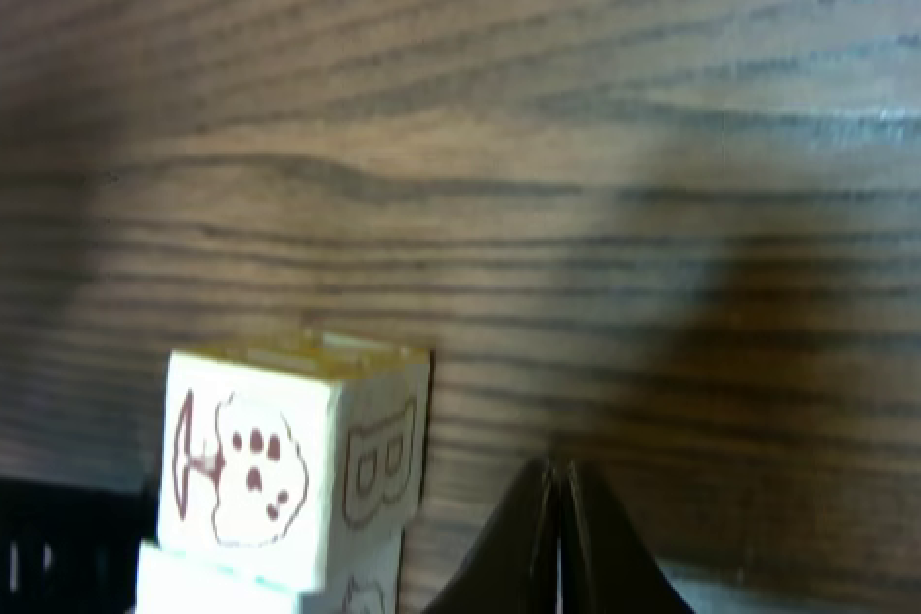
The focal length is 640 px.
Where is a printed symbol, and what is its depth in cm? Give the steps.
Position in the image: (255, 470)
Endpoints: (234, 545), (246, 403)
Size in pixels = √((246 − 234)² + (545 − 403)²) = 143 px
Actual size ≈ 2.1 cm
Distance from the camera = focal length × actual size / size in pixels = 640 × 2.1 / 143 = 9.4 cm
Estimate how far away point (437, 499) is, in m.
0.114
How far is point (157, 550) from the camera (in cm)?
9.5
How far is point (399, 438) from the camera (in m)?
0.104
